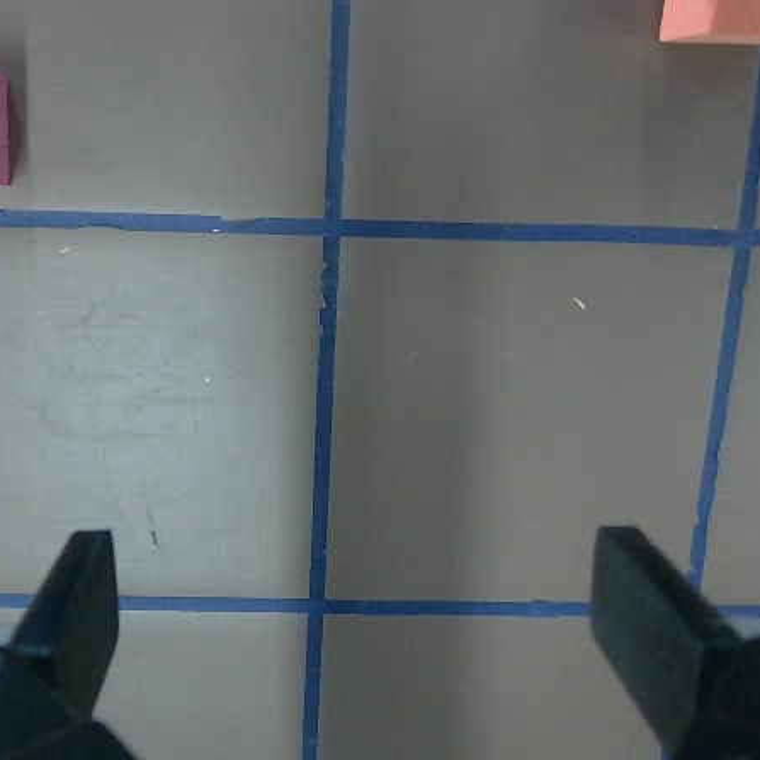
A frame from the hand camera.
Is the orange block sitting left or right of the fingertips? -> Horizontally, the orange block is offset from the gripper to the right.
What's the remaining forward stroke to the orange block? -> The forward distance from the fingertips along the gripper's axis to the orange block is 260 mm.
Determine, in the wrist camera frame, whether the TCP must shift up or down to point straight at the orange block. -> Judging by the wrist camera, the tool tip reaches alignment with the orange block by moving up.
